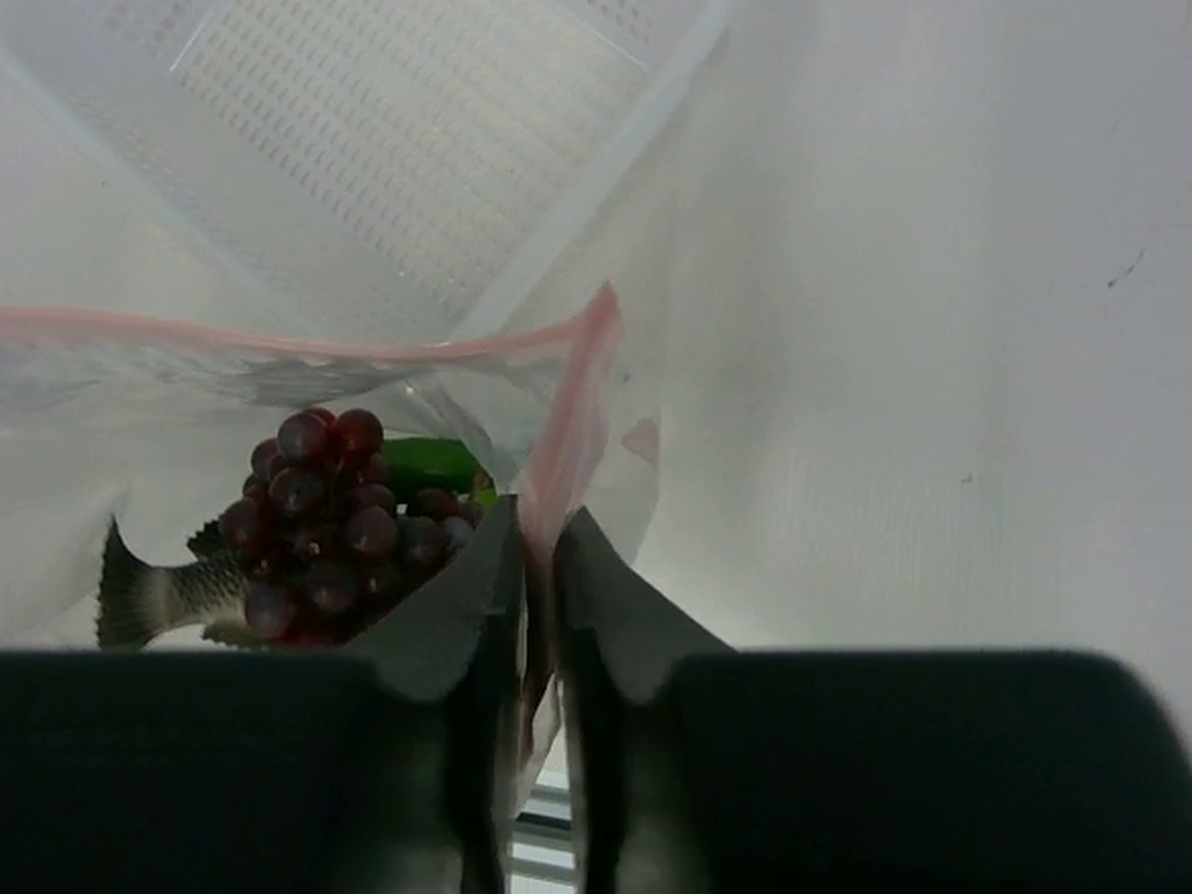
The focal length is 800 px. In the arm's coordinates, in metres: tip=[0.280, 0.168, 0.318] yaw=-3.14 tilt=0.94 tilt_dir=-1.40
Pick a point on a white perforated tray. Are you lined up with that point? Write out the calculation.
White perforated tray: pixel (386, 107)
Where the gripper would land, going straight down: (673, 474)
Gap right in the picture ≈ -0.168 m
Gap up in the picture ≈ 0.224 m
Picture right, in the arm's axes = (cos(yaw), sin(yaw)) = (cos(-3.14), sin(-3.14)) = (-1.000, -0.002)
Picture up, in the arm's axes = (-sin(yaw), cos(yaw)) = (0.002, -1.000)
Move = gap right × picture right + gap up × picture up = -0.168 × (-1.000, -0.002) + 0.224 × (0.002, -1.000) = (0.168, -0.224) m
Target = tip + move = (0.280, 0.168) + (0.168, -0.224) = (0.448, -0.056) m
Length of the move = √(0.168² + (-0.224)²) = 0.280 m
Lined up (within 0.02 m)? 0.280 ≥ 0.02, so no
